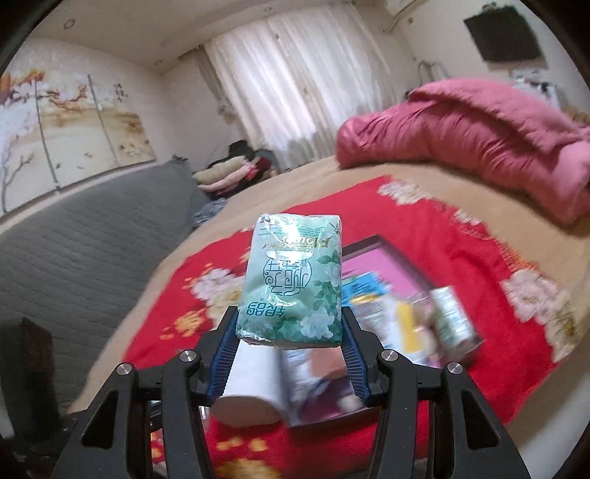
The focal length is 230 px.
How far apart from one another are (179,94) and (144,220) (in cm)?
241.2

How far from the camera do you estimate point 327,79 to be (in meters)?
2.270

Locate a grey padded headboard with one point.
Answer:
(74, 251)

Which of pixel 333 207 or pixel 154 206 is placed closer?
pixel 333 207

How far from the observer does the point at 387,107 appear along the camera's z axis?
2.474m

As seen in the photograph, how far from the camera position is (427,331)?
0.215 meters

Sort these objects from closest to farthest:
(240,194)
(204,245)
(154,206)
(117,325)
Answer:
(117,325) → (204,245) → (154,206) → (240,194)

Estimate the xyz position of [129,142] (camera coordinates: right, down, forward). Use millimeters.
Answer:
(-1320, -902, 1356)

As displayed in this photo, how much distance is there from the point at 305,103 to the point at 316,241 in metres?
2.983

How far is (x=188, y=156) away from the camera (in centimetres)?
256.4

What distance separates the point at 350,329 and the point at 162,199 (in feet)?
5.091

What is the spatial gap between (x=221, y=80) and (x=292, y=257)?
316.0 cm

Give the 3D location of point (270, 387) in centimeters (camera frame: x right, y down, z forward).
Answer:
(-2.2, 14.5, 21.2)

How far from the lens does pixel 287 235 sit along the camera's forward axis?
0.124 m

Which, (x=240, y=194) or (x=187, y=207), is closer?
(x=187, y=207)

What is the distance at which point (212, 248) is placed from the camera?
82.6cm

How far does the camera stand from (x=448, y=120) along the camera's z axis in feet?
1.683

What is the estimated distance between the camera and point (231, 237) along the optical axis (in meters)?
0.849

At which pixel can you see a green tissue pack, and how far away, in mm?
(291, 284), 108 mm
